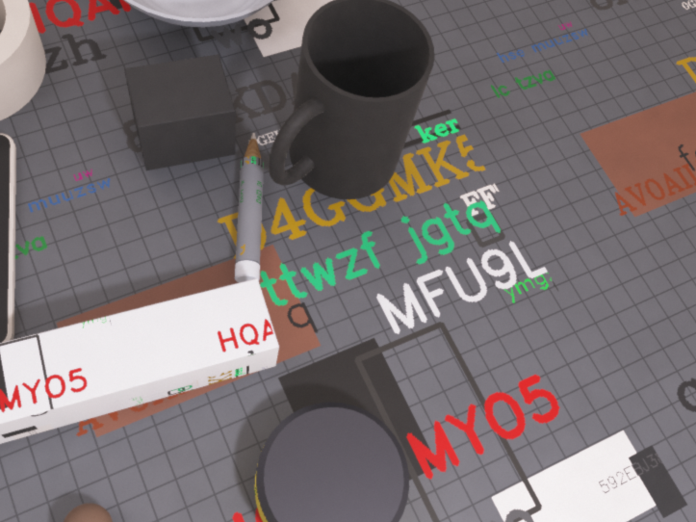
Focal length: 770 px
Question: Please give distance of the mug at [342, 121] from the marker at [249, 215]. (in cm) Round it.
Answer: 9 cm

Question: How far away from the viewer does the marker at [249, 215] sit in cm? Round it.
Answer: 50 cm

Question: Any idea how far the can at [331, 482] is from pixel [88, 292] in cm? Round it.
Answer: 19 cm

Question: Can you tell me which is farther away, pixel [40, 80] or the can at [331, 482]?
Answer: pixel [40, 80]

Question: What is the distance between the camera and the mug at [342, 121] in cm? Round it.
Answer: 45 cm

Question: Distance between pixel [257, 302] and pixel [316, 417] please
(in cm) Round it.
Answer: 8 cm

